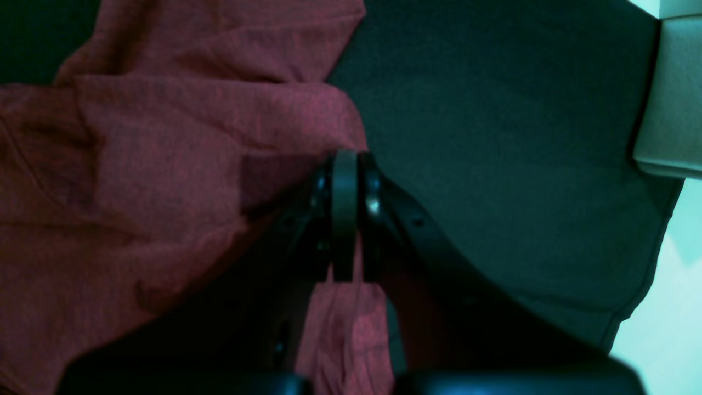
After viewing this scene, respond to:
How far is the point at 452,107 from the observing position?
0.608ft

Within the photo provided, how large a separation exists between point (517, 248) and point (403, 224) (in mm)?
176

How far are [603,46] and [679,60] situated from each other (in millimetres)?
46

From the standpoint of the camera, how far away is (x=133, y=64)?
0.128 metres

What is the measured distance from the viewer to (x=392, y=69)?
0.173 metres

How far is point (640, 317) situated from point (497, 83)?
250 millimetres

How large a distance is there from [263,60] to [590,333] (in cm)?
32.1

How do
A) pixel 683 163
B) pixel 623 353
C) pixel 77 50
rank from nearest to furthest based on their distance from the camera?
pixel 77 50, pixel 683 163, pixel 623 353

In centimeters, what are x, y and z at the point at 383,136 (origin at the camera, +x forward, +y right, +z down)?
(17.9, 1.9, -3.6)

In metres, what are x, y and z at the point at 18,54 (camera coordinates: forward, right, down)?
(0.134, -0.152, -0.066)

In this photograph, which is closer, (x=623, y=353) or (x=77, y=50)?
(x=77, y=50)

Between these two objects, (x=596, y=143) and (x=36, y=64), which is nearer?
(x=36, y=64)

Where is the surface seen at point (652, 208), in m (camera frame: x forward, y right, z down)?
(0.238, 0.242, 0.009)

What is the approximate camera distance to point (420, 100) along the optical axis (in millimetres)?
180

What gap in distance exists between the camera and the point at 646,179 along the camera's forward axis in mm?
230

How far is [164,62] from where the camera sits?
0.131 metres

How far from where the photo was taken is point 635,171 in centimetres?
22.6

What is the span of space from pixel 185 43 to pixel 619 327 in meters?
0.377

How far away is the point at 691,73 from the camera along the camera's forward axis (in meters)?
0.183

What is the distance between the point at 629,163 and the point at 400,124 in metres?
0.186

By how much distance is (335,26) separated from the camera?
0.155 meters

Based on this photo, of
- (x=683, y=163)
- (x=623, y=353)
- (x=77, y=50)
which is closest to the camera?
(x=77, y=50)
